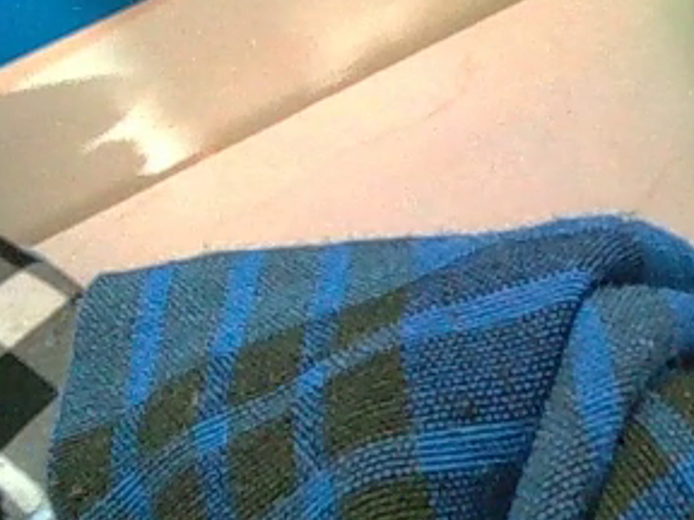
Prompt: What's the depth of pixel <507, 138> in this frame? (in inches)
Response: Approximately 25.7 in

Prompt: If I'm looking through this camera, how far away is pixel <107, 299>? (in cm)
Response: Approximately 8.6 cm

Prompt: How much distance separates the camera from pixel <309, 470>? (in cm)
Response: Approximately 7.0 cm

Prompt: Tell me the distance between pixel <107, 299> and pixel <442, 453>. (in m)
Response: Approximately 0.035 m

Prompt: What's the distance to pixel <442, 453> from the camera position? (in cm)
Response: Approximately 6.7 cm

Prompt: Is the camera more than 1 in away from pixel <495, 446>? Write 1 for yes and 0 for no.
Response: 1

